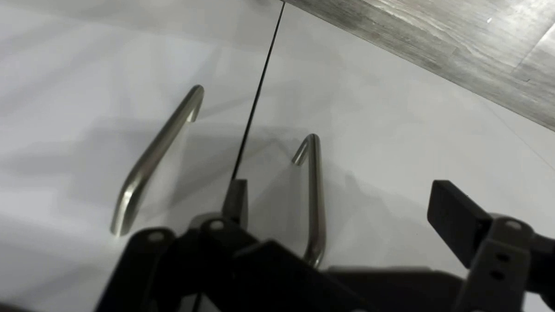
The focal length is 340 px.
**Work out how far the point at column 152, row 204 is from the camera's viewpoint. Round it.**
Maybe 16 centimetres.

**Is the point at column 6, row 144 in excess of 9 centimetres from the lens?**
yes

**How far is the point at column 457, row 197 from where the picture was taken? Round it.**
The point at column 457, row 197 sits about 14 centimetres away.

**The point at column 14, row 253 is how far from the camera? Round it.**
Its depth is about 12 centimetres.

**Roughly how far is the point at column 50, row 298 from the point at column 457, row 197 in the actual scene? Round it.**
It's about 15 centimetres.

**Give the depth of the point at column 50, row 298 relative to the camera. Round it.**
Depth: 11 centimetres.

